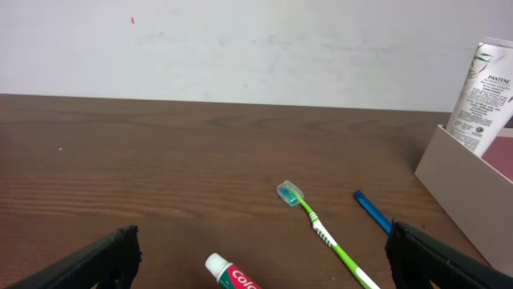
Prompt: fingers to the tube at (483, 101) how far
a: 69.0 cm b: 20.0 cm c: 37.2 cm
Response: c

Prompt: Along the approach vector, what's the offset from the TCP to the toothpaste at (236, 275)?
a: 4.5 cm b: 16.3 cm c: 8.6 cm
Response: c

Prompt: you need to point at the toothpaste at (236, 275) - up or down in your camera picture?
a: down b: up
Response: a

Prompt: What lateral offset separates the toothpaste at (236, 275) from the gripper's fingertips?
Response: left by 1.9 cm

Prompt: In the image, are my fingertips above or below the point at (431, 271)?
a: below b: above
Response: b

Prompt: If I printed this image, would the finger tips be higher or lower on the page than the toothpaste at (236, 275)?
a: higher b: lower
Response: a

